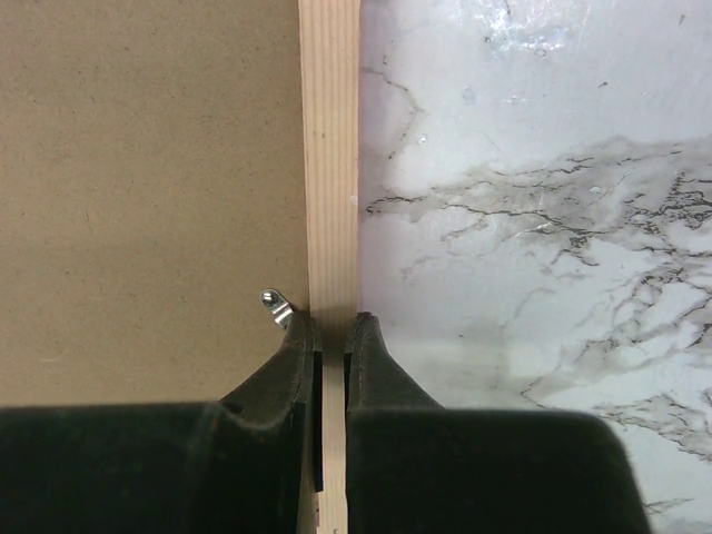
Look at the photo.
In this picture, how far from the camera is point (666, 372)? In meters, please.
~0.168 meters

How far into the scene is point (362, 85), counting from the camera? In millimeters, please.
~130 millimeters

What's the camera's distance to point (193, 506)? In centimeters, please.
~3.8 centimeters

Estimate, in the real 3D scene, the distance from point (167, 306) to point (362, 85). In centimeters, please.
~10.4 centimeters

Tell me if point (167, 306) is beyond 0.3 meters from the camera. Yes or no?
No

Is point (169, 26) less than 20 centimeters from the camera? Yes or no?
Yes

